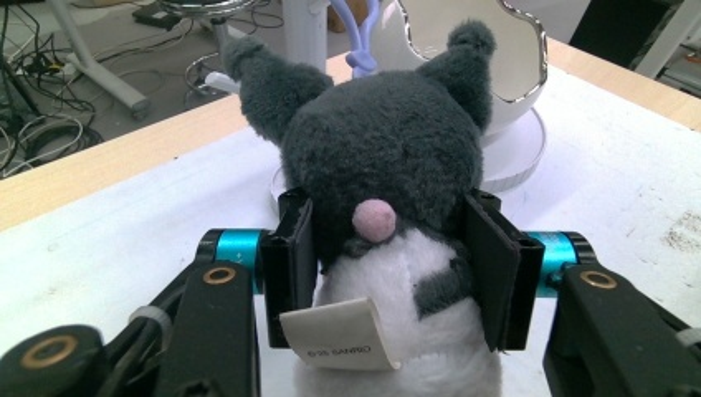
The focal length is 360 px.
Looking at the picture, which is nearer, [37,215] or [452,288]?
[452,288]

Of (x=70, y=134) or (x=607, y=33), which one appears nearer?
(x=70, y=134)

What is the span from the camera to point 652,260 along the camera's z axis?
0.239 metres

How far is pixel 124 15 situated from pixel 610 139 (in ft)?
7.103

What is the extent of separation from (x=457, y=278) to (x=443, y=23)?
0.259 meters

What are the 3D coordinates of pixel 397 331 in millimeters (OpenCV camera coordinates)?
(10, 28, 75)

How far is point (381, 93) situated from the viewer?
90 mm

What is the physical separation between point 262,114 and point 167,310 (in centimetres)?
5.5

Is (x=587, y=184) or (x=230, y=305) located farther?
(x=587, y=184)

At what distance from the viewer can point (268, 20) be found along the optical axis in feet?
6.152

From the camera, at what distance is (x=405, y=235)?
84 mm

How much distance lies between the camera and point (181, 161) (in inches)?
10.82

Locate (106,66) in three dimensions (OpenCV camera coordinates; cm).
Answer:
(-100.7, -54.2, 146.7)

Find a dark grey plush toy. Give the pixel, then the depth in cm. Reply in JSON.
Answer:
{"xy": [381, 139], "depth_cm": 8.4}

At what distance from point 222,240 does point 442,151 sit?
56mm

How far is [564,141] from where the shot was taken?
0.319 metres

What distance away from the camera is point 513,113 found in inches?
9.53

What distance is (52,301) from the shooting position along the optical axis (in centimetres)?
19.9
